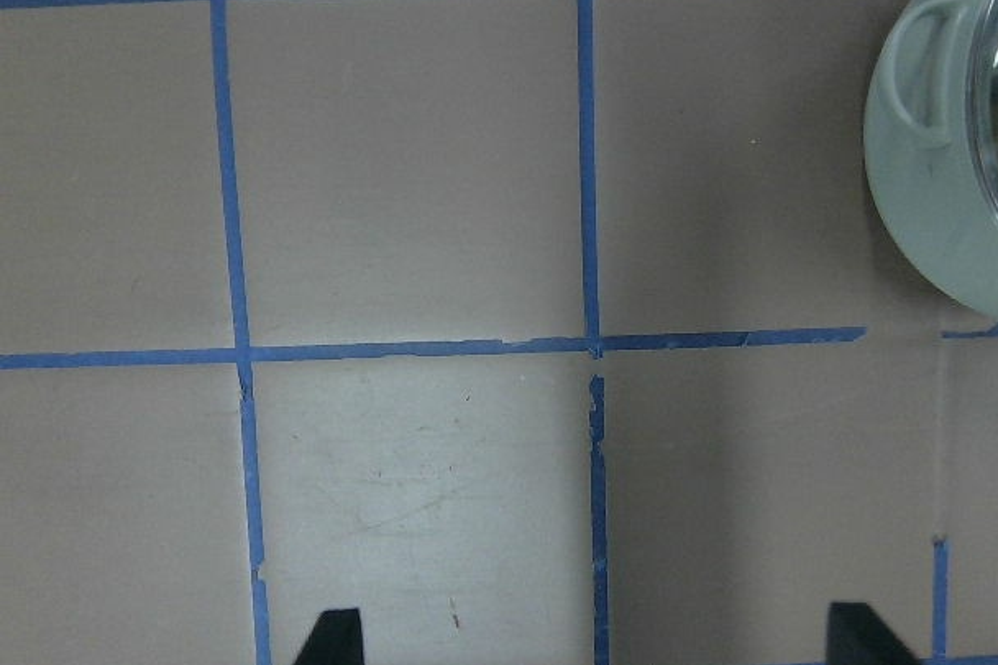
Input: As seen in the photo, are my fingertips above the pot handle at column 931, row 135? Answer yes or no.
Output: No.
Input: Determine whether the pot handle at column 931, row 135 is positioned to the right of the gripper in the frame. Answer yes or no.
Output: yes
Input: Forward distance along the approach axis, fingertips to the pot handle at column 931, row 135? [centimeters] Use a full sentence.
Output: Along the gripper's pointing direction, the pot handle at column 931, row 135 lies ahead of the fingertips by 24.6 centimeters.
